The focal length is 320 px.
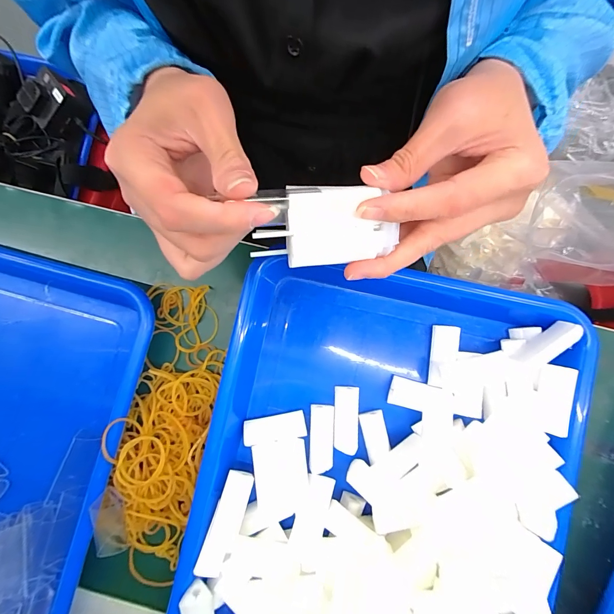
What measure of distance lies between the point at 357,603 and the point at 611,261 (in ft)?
2.012

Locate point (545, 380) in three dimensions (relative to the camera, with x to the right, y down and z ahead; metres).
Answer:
(0.165, 0.051, 0.222)

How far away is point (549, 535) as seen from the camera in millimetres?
200

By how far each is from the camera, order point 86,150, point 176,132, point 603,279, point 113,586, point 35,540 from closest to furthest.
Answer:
point 176,132, point 35,540, point 113,586, point 86,150, point 603,279

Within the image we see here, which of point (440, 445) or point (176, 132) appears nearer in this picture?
point (176, 132)

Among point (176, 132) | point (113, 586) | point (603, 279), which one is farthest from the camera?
point (603, 279)

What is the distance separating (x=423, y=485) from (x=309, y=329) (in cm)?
13.6

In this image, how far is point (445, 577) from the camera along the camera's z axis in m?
0.203

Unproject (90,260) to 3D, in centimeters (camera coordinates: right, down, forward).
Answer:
(-18.1, -3.9, 26.7)

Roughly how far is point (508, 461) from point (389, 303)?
0.134 metres

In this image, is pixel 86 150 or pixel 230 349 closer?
pixel 230 349

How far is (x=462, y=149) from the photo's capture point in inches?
6.26

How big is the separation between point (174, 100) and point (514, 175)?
0.527 feet

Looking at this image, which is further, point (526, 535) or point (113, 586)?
point (113, 586)

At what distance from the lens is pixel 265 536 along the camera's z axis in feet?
0.743

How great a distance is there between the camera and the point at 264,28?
0.176 metres

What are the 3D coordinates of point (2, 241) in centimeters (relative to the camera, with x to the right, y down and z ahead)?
(-26.6, -5.7, 27.9)

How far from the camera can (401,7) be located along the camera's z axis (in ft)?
0.510

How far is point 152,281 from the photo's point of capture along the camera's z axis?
0.266m

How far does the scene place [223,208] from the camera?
0.138 meters

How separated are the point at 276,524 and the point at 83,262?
0.257 meters

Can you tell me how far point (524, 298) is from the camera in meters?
0.250

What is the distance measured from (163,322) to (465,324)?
24.1 centimetres
